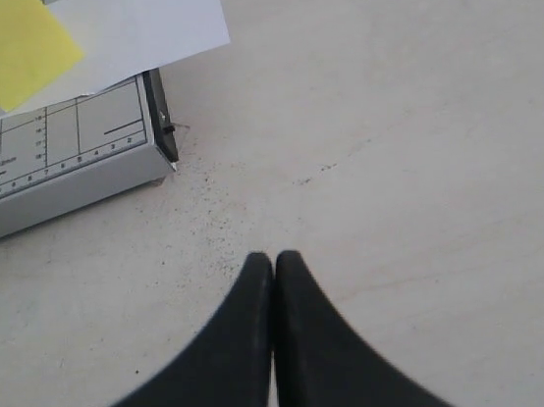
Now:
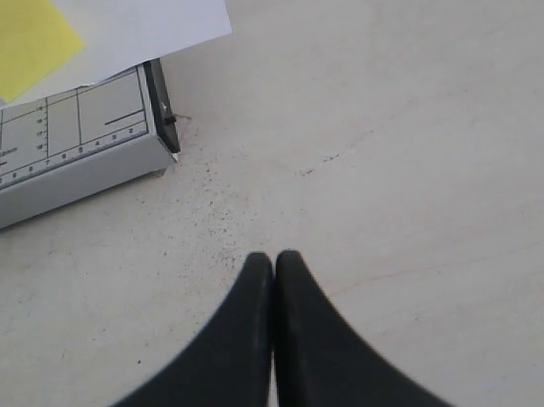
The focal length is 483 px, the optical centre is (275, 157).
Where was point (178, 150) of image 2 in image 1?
[176, 159]
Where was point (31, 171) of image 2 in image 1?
[30, 180]
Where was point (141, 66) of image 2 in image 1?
[141, 75]
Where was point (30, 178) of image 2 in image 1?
[30, 188]
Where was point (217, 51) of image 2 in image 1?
[216, 60]
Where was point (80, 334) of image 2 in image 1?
[78, 344]
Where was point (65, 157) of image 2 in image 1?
[64, 166]
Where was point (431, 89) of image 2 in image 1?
[428, 98]
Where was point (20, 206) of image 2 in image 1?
[18, 215]
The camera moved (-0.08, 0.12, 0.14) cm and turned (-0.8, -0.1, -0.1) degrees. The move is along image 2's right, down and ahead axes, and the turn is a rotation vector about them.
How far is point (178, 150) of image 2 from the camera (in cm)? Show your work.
Match in image 1: (176, 159)
Lens distortion: small
With the camera's turn undone = (176, 159) rotated by (0.8, 0.1, 0.1) degrees = (177, 152)
Parallax in y = 152 - 150 = 2 px, too small to triangulate
Depth: about 29.7 cm
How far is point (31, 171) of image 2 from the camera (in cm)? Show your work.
Match in image 1: (30, 180)
Lens distortion: small
With the camera's turn undone = (30, 180) rotated by (0.8, 0.1, 0.1) degrees = (31, 173)
Parallax in y = 173 - 171 = 2 px, too small to triangulate
Depth: about 27.7 cm
